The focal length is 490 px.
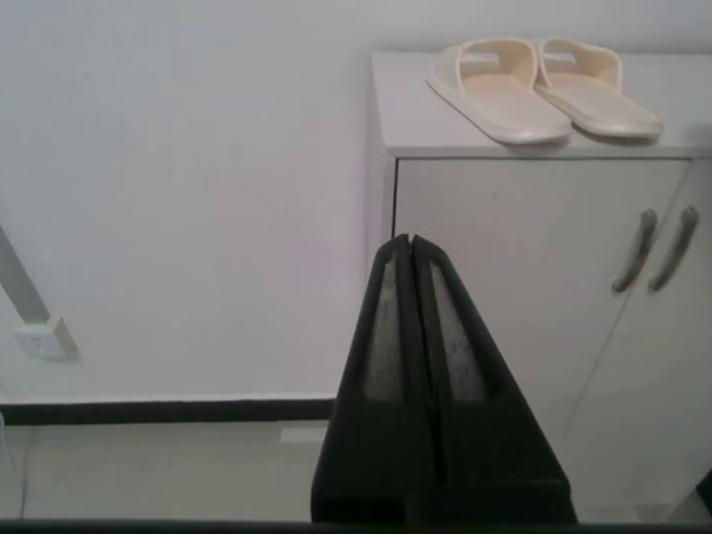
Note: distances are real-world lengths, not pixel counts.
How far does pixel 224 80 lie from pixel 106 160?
19.2 cm

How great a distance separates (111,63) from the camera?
554mm

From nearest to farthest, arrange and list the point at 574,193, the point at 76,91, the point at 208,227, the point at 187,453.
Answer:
the point at 574,193 < the point at 76,91 < the point at 208,227 < the point at 187,453

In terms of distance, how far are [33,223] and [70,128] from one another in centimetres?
16.5

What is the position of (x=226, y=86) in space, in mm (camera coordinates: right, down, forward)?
(-155, -214, 577)

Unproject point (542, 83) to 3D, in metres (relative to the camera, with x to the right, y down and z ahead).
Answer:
(0.161, -0.159, 0.412)

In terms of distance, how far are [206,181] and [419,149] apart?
38.9 centimetres

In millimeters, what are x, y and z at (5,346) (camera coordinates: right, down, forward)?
(-591, 134, 814)

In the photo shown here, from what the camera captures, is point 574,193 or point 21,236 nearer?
point 574,193

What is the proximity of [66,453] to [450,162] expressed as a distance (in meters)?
0.926

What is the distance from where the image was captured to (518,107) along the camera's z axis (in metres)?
0.375

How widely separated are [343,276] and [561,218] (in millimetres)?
406

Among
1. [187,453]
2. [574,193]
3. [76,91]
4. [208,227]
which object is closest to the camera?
[574,193]

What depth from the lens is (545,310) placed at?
1.500 ft

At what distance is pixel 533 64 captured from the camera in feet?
1.342

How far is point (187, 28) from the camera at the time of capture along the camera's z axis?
53.8 centimetres

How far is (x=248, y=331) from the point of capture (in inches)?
32.02

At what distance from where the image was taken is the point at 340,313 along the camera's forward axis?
0.796 m

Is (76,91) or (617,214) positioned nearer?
(617,214)

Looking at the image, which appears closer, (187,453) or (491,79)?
(491,79)

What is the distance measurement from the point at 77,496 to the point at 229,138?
700mm

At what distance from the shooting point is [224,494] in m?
0.859

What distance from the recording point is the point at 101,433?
0.929 m
